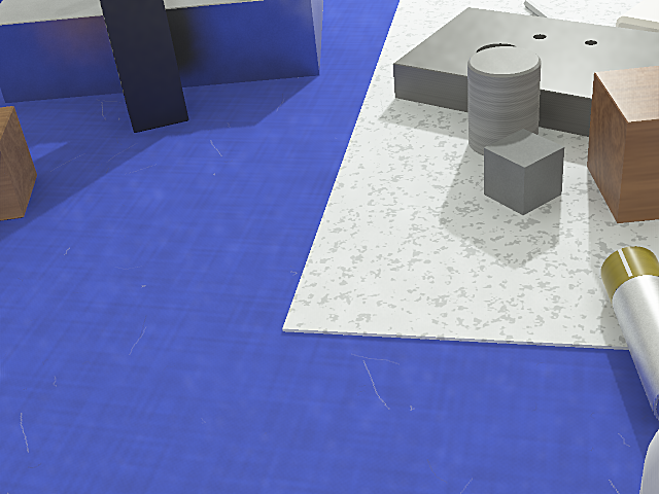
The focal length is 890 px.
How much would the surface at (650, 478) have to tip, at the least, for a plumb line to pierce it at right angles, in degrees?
72°.
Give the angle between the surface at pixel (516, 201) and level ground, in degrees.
90°.
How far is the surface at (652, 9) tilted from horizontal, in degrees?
0°.
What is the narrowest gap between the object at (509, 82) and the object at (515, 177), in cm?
1.5 centimetres.
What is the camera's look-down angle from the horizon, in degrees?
35°.
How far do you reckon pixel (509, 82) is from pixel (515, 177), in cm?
5.0 centimetres.
